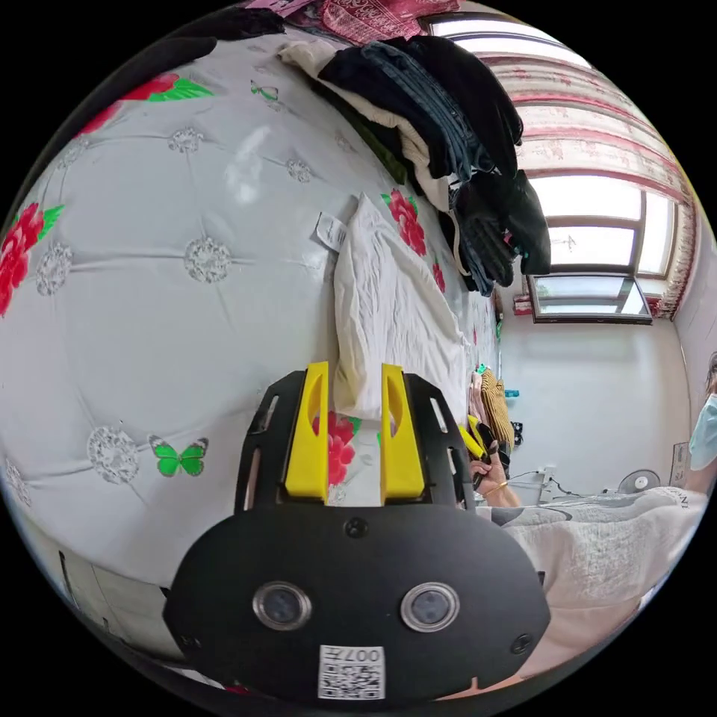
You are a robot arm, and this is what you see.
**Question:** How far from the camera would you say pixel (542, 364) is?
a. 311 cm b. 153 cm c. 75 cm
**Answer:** b.

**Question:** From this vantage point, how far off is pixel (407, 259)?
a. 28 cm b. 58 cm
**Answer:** a.

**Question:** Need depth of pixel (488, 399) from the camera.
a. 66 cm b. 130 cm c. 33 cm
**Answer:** a.

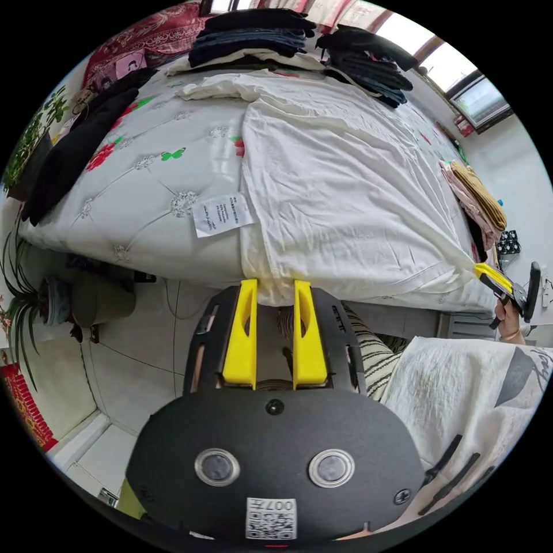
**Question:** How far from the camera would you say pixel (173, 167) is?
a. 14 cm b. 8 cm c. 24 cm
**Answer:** a.

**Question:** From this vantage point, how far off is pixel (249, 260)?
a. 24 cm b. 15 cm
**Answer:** b.

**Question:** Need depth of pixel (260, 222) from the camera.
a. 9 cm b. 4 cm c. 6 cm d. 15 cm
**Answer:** d.

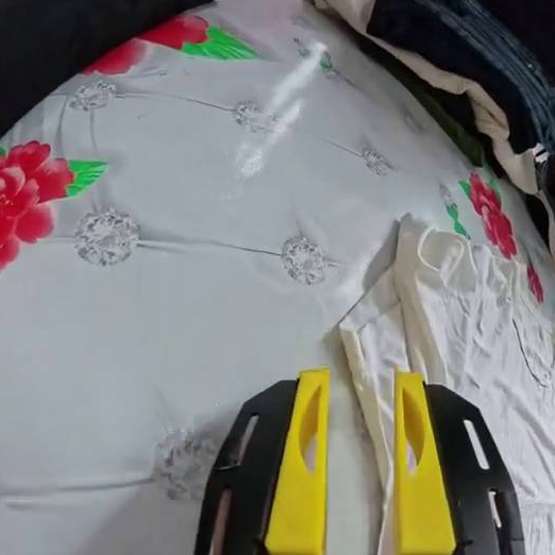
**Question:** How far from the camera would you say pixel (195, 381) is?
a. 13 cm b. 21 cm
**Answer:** a.

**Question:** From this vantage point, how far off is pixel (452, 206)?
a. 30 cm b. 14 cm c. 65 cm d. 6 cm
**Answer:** a.

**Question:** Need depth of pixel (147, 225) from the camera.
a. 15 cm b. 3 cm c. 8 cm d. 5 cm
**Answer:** a.

